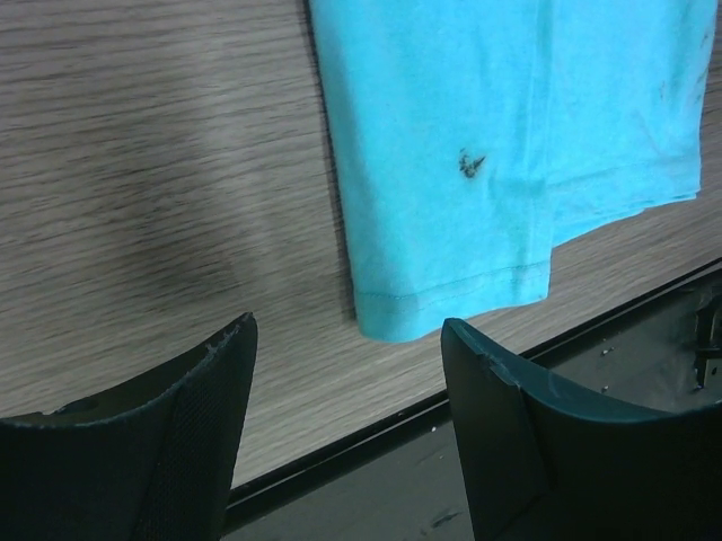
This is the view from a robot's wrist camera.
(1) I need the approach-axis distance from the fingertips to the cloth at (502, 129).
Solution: 8.1 cm
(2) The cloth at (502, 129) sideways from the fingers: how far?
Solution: Right 6.2 cm
